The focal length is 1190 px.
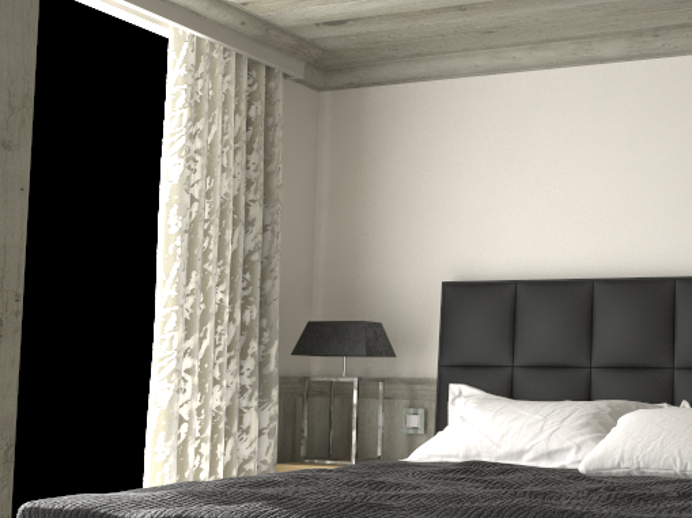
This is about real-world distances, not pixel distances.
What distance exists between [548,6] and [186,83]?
1.64 m

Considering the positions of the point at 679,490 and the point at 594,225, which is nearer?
the point at 679,490

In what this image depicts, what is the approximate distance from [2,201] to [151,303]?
14.4 feet

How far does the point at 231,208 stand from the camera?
18.5 feet

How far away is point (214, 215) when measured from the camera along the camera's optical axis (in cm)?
554

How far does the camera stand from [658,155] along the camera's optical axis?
551 cm

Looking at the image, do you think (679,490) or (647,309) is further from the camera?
(647,309)

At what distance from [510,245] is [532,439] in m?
1.22

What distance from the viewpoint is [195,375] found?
5396mm

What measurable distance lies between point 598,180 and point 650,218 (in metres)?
0.33

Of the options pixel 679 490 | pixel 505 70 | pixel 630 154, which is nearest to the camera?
pixel 679 490

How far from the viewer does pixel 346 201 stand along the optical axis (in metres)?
6.40

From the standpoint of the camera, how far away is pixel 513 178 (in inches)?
232

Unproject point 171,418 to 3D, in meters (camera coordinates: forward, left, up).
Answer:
(5.26, 0.74, -0.69)

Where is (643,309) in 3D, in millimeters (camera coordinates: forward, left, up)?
(5343, -1366, -232)

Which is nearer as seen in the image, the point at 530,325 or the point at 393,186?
the point at 530,325

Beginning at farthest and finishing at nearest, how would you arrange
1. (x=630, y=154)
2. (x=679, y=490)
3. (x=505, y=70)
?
(x=505, y=70)
(x=630, y=154)
(x=679, y=490)

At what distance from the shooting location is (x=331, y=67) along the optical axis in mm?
6402

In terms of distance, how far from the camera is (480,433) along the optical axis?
16.8 feet

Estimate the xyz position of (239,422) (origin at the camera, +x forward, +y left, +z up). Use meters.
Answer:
(5.71, 0.49, -0.77)

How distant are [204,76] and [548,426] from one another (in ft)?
7.24

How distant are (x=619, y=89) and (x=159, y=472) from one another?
2768 mm

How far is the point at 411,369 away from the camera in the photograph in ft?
20.0
